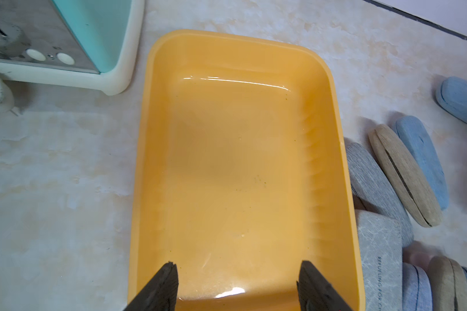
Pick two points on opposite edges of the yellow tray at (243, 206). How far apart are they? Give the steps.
Real size ≈ 24.5 cm
Edge pixels: (135, 187), (350, 187)
Size in the image = 350 − 135 = 215 px
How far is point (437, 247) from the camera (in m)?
0.332
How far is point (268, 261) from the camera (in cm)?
26.3
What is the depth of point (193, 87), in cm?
29.4
